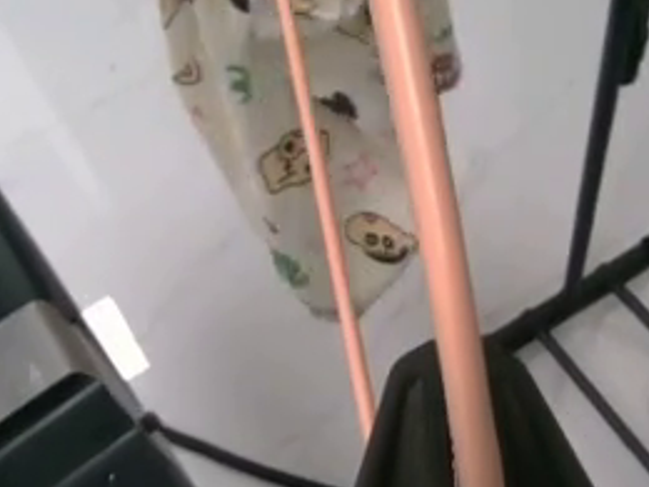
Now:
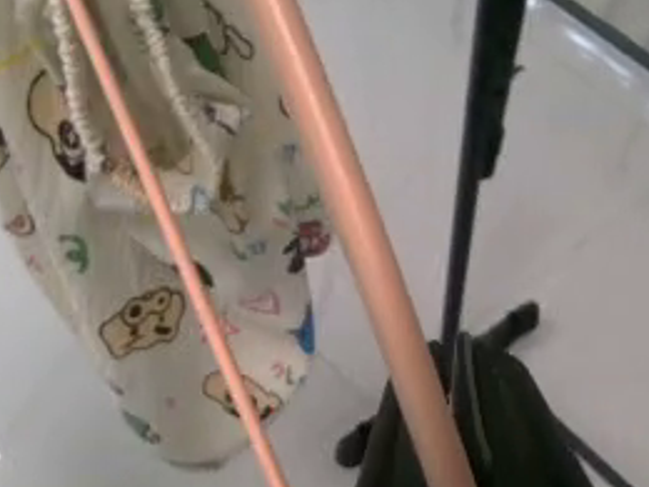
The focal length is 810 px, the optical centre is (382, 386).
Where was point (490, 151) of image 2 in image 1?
[632, 54]
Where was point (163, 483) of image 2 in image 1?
[290, 377]
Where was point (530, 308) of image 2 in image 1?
out of view
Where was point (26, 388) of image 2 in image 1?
[172, 281]
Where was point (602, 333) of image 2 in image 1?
out of view
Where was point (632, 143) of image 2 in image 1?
out of view
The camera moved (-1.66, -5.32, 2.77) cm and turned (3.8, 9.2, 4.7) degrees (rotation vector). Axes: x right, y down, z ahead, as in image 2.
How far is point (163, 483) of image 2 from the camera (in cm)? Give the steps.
Match in image 1: (290, 377)
Lens distortion: small
With the camera's turn undone = (290, 377) rotated by (-3.8, -9.2, -4.7) degrees = (156, 445)
Parallax in y = 445 - 483 = -38 px
Pixels from centre = 445 - 386 = 59 px
Depth = (focal length · move down - pixels from centre · move ahead) / parallax = (810 · (-5.32) - 59 · 2.77) / (-38) = (-4309.2 - 163.43) / (-38) = -4472.63 / (-38) = 117.7 cm
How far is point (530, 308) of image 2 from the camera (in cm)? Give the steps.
Match in image 1: out of view, so can't triangulate
Depth ≈ 129.6 cm
